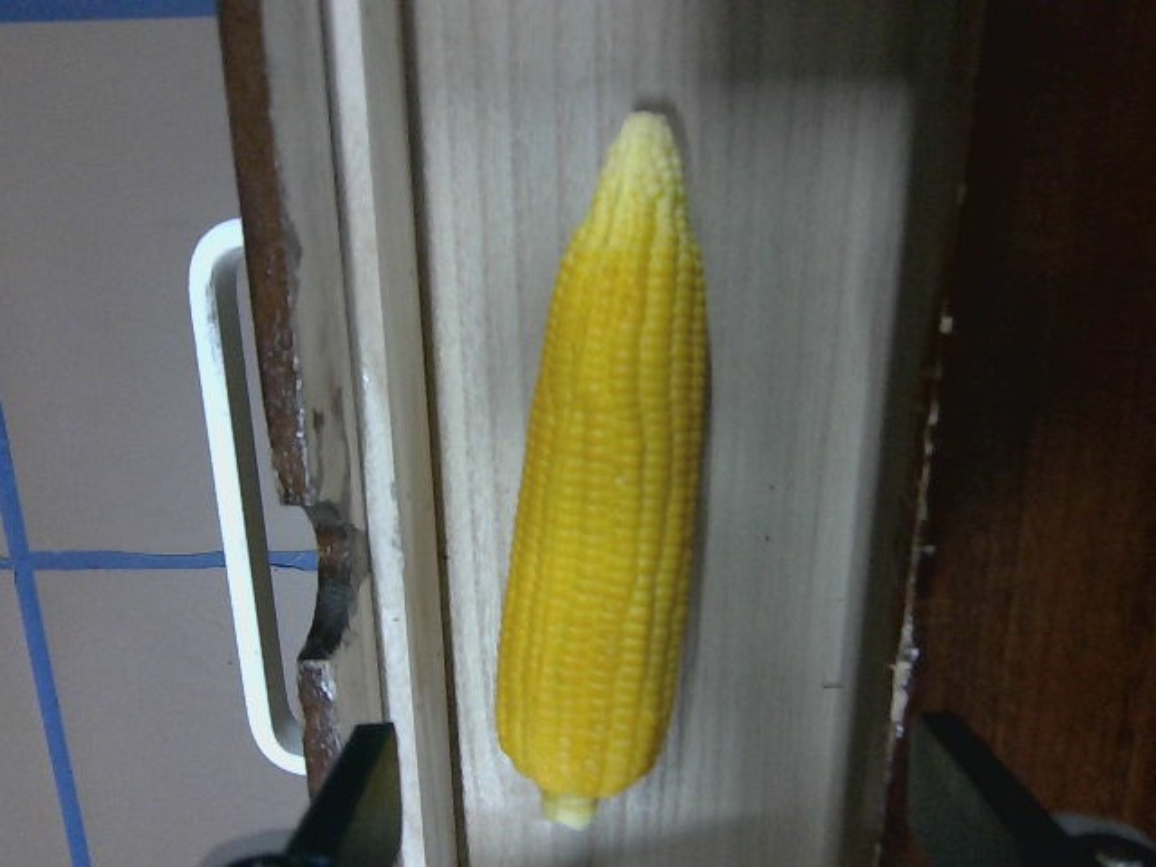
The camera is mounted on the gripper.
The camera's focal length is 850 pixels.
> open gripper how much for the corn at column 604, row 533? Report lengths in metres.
about 0.045 metres
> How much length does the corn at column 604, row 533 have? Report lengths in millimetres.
about 187 millimetres
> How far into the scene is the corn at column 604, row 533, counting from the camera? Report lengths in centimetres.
about 21.0 centimetres
